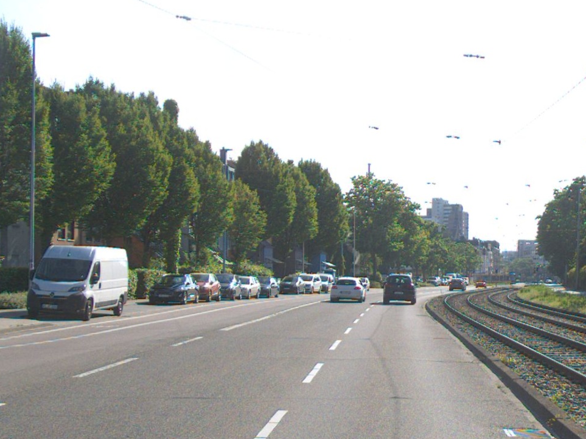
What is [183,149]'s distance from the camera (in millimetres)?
60724

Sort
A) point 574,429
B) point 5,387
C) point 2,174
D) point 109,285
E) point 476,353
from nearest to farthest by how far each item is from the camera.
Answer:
point 574,429 → point 5,387 → point 476,353 → point 109,285 → point 2,174

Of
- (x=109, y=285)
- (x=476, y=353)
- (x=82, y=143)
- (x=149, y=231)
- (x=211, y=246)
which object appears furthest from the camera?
(x=211, y=246)

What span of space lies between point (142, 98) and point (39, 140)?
22021mm

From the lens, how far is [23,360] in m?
18.5

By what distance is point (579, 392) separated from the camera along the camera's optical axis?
44.3 feet

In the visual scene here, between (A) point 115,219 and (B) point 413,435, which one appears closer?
(B) point 413,435

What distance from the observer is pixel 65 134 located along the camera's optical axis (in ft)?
148

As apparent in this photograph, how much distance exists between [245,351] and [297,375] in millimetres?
4403

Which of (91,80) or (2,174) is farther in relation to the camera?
(91,80)

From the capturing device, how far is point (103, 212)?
52775 millimetres

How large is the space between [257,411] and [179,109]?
2115 inches

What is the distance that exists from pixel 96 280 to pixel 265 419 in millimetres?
25525

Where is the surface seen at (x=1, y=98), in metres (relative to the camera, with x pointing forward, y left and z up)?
(39.07, 10.90, 4.31)

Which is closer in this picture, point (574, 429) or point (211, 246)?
point (574, 429)

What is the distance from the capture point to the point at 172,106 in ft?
209

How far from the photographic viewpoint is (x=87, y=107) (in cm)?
5388

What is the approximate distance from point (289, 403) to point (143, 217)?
43084mm

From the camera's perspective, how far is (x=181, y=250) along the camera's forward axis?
256 feet

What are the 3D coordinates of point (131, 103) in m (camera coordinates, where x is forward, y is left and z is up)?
(55.71, 8.74, 6.05)

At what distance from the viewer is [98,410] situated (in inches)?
456

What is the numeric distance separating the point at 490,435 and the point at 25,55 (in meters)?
34.4

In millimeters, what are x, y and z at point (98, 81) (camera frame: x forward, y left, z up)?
(56427, 10607, 7233)
